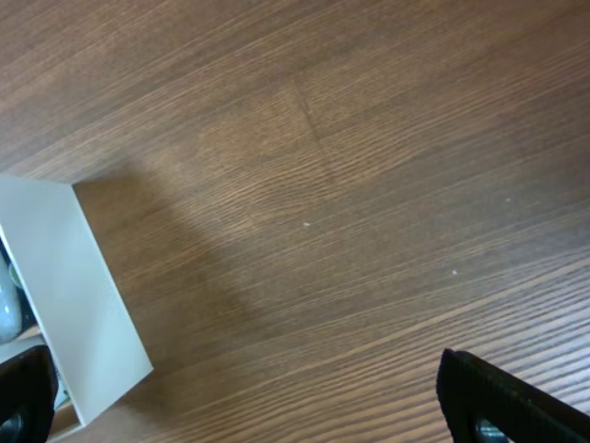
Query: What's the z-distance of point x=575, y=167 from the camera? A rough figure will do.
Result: approximately 32 centimeters
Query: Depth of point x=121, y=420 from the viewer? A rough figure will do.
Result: approximately 34 centimeters
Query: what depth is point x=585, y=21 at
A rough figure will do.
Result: approximately 32 centimeters
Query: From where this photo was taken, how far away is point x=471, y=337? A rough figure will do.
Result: approximately 32 centimeters
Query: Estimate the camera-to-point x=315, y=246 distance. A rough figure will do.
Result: approximately 33 centimeters
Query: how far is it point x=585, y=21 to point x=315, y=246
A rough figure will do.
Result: approximately 26 centimeters
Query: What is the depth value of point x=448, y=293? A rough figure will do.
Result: approximately 32 centimeters
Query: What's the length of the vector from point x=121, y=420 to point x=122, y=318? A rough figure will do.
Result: approximately 10 centimeters
